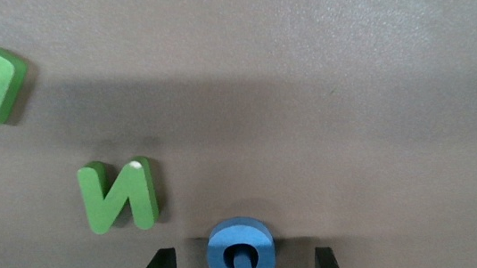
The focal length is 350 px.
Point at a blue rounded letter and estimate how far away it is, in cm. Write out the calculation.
Position in the image: (240, 252)
Opposite edges: (206, 252), (275, 252)
Size in the image = 275 - 206 = 69 px
Physical size ≈ 3.1 cm
Depth = focal length * physical size / size in the image = 350 * 3.1 / 69 = 15.7 cm
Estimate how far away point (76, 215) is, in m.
0.160
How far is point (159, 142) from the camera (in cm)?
15.2
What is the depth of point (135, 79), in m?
0.146
